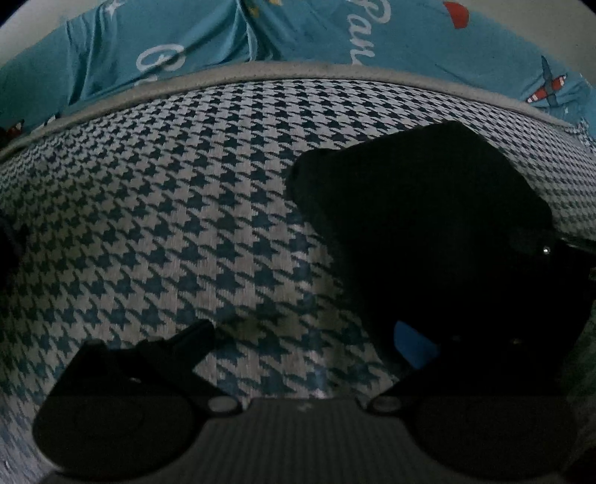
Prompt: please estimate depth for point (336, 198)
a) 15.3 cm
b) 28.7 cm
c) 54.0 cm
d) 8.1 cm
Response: a

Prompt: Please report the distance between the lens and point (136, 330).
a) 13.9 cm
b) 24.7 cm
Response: a

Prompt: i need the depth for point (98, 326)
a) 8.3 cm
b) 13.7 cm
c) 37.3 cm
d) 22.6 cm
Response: b

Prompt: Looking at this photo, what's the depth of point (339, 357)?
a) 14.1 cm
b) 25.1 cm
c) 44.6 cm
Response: a

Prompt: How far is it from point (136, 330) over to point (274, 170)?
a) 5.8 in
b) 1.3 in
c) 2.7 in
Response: a

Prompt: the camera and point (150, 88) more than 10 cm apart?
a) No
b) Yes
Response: b

